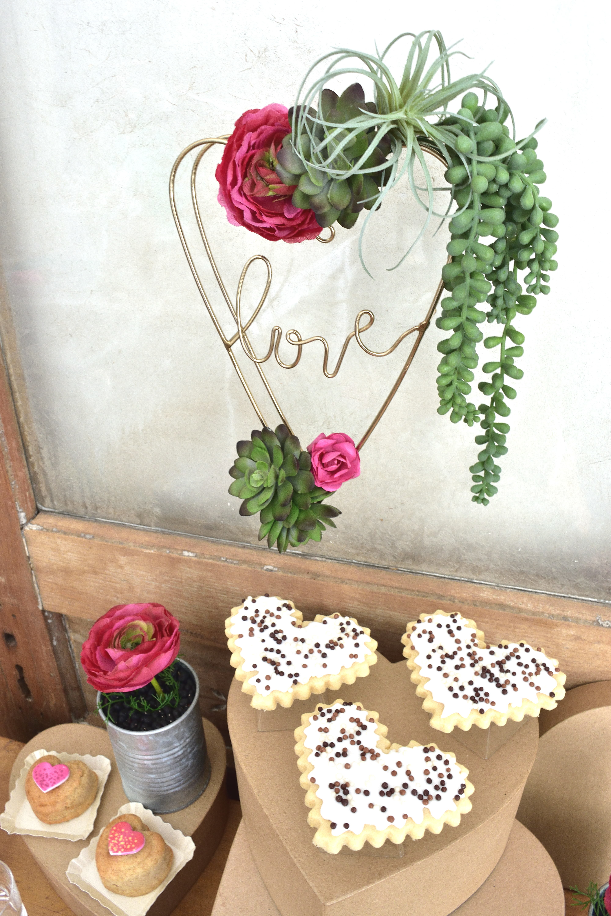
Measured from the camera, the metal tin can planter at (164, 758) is 65.7 centimeters away.
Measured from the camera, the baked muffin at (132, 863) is 63.0 centimeters away.
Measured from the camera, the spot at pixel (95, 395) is 70.9 centimeters away.
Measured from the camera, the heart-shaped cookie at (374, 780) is 52.5 centimeters away.
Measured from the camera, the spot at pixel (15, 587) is 79.1 centimeters away.
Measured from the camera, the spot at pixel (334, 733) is 55.0 centimeters away.
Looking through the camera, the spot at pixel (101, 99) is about 60.0 centimeters away.
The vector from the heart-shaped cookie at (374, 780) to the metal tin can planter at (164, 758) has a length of 19.9 centimeters.
